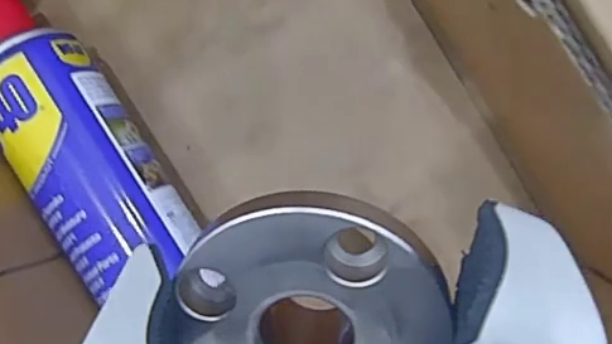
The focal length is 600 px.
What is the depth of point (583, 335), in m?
0.090
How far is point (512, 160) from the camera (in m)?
0.299
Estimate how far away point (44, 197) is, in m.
0.292
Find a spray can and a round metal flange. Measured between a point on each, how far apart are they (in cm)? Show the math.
Spray can: at (52, 112), depth: about 28.4 cm
Round metal flange: at (316, 320), depth: about 11.6 cm
Offset in the image plane: about 14.0 cm
Depth offset = 28.4 - 11.6 = 16.8 cm
Distance = sqrt(offset in the image plane^2 + depth offset^2) = sqrt(14.0^2 + 16.8^2) = 21.9 cm
